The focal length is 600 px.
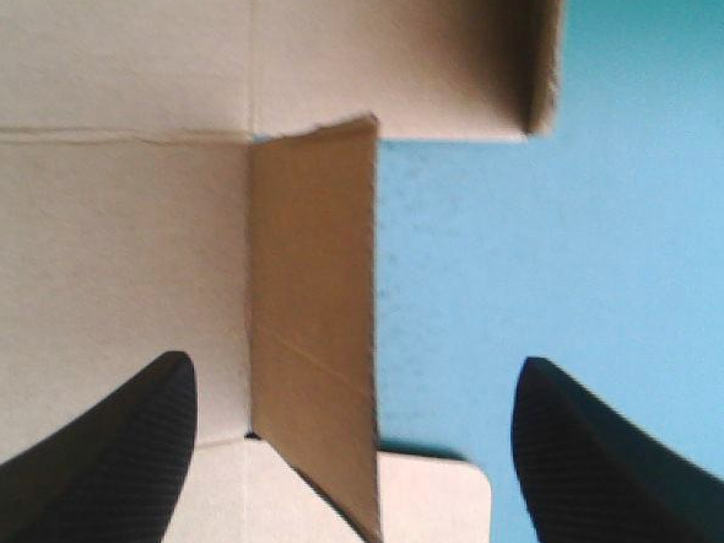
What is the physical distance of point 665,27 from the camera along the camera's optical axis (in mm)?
238

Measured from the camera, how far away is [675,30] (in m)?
0.240

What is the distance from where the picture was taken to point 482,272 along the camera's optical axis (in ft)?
0.758

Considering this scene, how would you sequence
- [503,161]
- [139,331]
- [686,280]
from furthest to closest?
[686,280], [503,161], [139,331]

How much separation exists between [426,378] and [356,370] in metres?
0.104

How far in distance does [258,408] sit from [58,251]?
7.8cm

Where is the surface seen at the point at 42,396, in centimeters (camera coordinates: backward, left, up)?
(-18.0, 9.4, -3.7)

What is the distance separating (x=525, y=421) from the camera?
0.116 meters

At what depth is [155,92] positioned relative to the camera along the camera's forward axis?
6.82 inches

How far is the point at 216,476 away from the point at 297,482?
0.096ft

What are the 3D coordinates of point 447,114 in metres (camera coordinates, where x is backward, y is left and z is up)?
(-0.211, -0.030, 0.055)

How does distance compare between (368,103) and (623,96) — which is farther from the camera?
(623,96)

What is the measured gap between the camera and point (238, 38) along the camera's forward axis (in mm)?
179

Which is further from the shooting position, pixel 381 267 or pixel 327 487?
pixel 381 267

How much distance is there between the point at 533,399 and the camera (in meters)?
0.112

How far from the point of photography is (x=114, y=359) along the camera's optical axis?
18.5 centimetres

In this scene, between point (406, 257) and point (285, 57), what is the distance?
8.0 cm

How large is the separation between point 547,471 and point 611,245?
0.167m

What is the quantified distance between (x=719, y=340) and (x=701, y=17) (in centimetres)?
14.4

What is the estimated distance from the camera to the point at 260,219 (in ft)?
0.605

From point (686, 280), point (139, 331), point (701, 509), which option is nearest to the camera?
point (701, 509)

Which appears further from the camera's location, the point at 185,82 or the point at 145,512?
the point at 185,82

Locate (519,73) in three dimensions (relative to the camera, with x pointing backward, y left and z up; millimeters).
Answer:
(-218, -57, 72)
